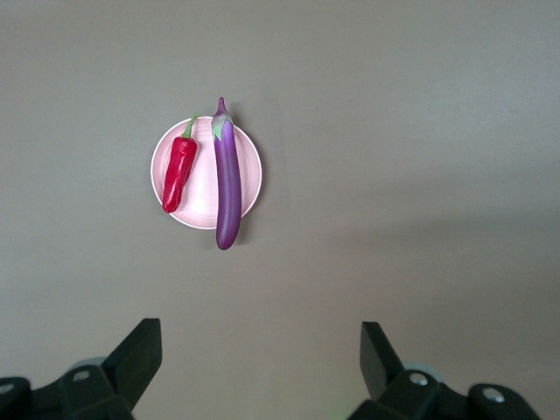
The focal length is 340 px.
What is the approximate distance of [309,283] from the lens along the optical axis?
25.29 inches

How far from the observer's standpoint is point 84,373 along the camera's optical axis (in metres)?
0.11

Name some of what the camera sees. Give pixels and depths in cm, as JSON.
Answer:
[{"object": "purple eggplant", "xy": [228, 179], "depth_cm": 54.9}, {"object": "red chili", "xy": [179, 173], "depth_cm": 58.4}, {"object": "pale pink plate", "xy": [203, 187], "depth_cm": 61.9}]

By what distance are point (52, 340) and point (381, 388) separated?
2.551 ft

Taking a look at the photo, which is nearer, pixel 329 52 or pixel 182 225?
pixel 329 52

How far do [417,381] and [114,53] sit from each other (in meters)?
0.69

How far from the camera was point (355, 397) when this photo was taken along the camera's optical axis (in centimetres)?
67.3

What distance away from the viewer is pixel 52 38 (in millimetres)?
595

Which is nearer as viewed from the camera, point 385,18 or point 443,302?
point 385,18

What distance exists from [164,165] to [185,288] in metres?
0.24

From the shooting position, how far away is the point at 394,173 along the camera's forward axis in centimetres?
60.7

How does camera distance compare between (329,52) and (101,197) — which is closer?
(329,52)

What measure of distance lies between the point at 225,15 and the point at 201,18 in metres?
0.04

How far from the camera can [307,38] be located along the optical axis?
1.900 feet

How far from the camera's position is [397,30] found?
0.57 m

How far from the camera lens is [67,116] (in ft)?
2.01

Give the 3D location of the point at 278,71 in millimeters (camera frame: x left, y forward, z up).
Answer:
(7, 589, 248)

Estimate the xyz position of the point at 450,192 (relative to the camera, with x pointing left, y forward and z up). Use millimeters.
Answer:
(-301, 608, 39)
